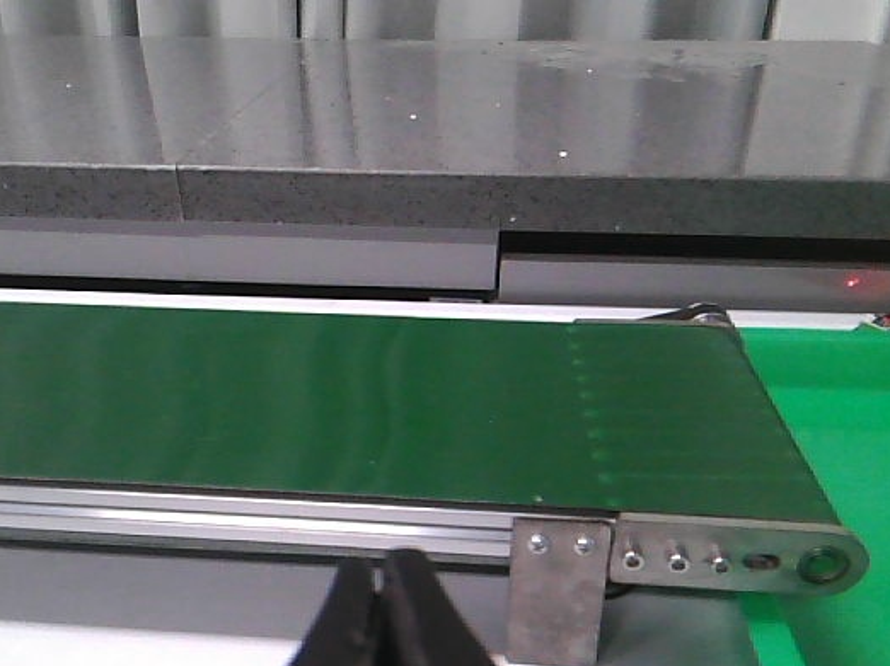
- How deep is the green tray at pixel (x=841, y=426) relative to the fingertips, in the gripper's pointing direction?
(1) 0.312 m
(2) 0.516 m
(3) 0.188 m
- 1
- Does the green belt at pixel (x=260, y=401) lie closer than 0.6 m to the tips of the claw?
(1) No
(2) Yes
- 2
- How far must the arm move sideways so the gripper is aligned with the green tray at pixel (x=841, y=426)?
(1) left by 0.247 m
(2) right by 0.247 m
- 2
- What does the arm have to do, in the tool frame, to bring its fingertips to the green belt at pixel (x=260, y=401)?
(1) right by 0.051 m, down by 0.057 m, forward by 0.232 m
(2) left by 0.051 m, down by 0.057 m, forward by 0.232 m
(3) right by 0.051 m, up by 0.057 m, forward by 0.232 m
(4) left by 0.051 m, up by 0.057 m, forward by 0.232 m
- 2
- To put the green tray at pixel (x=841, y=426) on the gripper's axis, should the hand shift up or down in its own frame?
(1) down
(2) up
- 1
